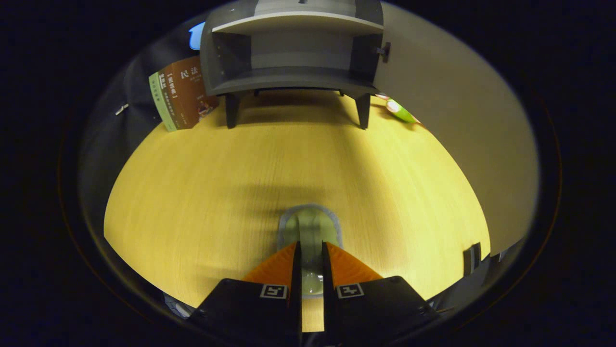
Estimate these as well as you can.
- Estimate how far the point at (x=234, y=249) lies from the point at (x=347, y=137) in the physical scene. [cm] Write numbers in words.
- Thirty-two centimetres.
- Depth reading at the point at (x=282, y=186)? [cm] Write numbers in words.
- Twenty-four centimetres.
- Where in the image can you see the grey cabinet?
- (x=293, y=80)
- Give the pixel coordinates of a wooden table.
- (x=202, y=183)
